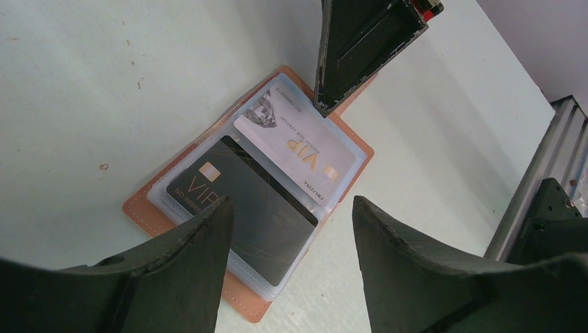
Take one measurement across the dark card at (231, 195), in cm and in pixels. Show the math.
Physical size ≈ 8.5 cm
Opposite edges: (195, 162), (296, 255)
Size in pixels = √((296 − 195)² + (255 − 162)²) = 137 px
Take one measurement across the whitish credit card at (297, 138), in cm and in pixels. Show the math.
Physical size ≈ 8.5 cm
Opposite edges: (255, 100), (342, 180)
Size in pixels = √((342 − 255)² + (180 − 100)²) = 118 px
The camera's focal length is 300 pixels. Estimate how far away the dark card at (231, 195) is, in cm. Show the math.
Depth = focal length × physical size / size in pixels = 300 × 8.5 / 137 = 18.6 cm
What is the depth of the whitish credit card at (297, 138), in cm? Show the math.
Depth = focal length × physical size / size in pixels = 300 × 8.5 / 118 = 21.6 cm
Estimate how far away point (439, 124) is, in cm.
31.2
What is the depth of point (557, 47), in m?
0.46
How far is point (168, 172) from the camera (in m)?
0.17
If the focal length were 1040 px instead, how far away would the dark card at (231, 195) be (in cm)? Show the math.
Depth = focal length × physical size / size in pixels = 1040 × 8.5 / 137 = 64.5 cm
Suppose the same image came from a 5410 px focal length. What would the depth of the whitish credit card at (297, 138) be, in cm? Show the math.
Depth = focal length × physical size / size in pixels = 5410 × 8.5 / 118 = 389.7 cm
